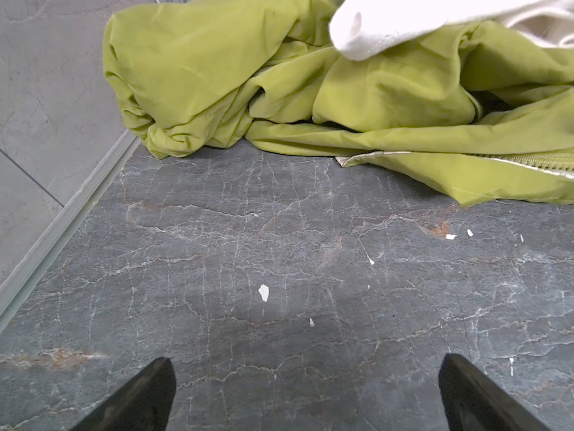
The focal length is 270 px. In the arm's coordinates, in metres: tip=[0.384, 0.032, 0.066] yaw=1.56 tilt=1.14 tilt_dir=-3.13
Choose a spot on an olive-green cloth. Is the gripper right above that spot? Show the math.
Olive-green cloth: at (225, 67)
Spot straight below the gripper: (309, 404)
Error right in the picture ≈ -0.045 m
Error up in the picture ≈ 0.151 m
Picture right, in the arm's axes = (cos(yaw), sin(yaw)) = (cos(1.56), sin(1.56)) = (0.011, 1.000)
Picture up, in the arm's axes = (-sin(yaw), cos(yaw)) = (-1.000, 0.011)
Move = error right × picture right + error up × picture up = -0.045 × (0.011, 1.000) + 0.151 × (-1.000, 0.011) = (-0.151, -0.043) m
Goal = tip + move = (0.384, 0.032) + (-0.151, -0.043) = (0.233, -0.011) m
Length of the move = √((-0.151)² + (-0.043)²) = 0.157 m
Lined up (within 0.02 m)? 0.157 ≥ 0.02, so no
